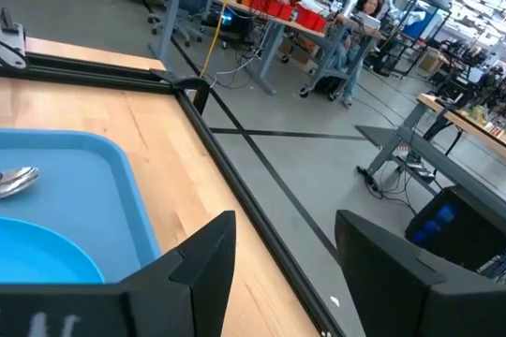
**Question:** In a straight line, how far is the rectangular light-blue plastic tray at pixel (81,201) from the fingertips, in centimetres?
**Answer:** roughly 36.2 centimeters

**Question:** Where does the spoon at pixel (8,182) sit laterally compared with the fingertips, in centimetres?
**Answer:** 30.1 centimeters left

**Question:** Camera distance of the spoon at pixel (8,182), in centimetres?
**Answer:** roughly 35.2 centimeters

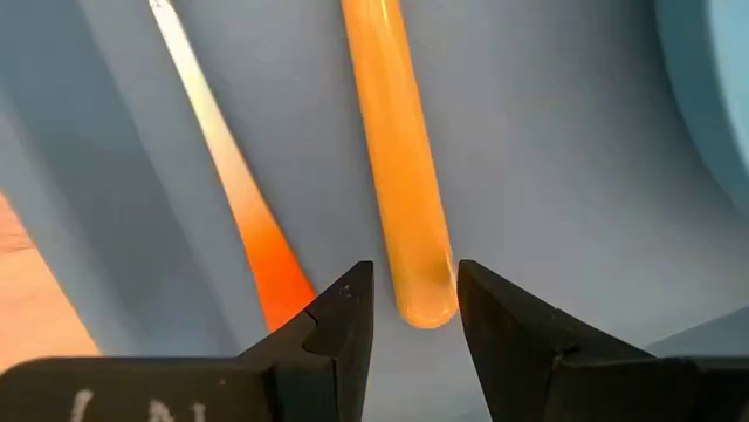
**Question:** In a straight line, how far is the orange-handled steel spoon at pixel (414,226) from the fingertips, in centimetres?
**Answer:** roughly 1.6 centimeters

